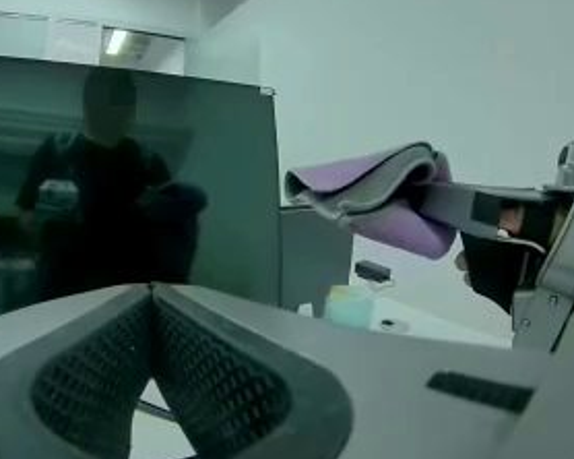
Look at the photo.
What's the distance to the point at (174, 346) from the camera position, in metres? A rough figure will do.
0.10 m
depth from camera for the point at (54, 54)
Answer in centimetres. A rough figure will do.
201 cm
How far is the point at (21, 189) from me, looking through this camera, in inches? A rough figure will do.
10 in
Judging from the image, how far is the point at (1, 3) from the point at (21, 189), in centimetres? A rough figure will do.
317 cm
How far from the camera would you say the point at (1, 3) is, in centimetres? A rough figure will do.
150 cm
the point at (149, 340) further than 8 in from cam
no
